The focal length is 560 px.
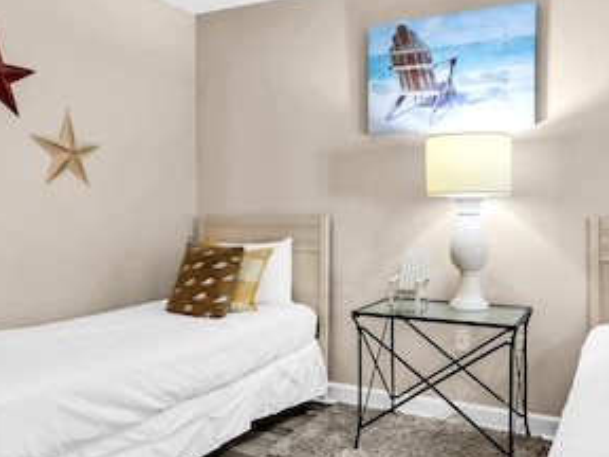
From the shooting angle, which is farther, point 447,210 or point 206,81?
point 206,81

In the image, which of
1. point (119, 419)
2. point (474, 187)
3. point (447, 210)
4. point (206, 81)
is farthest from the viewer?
point (206, 81)

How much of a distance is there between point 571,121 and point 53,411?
2.52m

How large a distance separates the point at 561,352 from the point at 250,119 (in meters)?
2.30

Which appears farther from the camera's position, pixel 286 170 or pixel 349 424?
pixel 286 170

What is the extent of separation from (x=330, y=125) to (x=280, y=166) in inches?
16.8

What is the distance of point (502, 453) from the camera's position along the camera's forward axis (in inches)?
100

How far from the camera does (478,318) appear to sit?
2.51 meters

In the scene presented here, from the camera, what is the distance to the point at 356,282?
3.29m

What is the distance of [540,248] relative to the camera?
108 inches

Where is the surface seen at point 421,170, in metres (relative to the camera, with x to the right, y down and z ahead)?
(0.67, -0.32, 3.05)

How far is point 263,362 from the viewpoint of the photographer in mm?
2818

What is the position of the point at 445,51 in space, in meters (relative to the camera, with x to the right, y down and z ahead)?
(0.77, -0.95, 2.93)

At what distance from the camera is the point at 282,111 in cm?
351

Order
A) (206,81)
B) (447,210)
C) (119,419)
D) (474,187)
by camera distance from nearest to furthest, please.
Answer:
(119,419) → (474,187) → (447,210) → (206,81)

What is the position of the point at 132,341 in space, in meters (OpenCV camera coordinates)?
(-0.70, 0.47, 2.42)

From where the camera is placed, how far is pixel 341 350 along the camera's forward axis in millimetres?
3336

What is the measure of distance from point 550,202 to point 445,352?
956 millimetres

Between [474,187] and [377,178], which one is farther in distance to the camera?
[377,178]

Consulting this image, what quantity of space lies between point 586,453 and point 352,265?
6.93ft

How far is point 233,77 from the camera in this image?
3702 millimetres

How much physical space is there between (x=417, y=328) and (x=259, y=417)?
96cm

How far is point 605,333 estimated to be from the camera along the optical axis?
231 cm
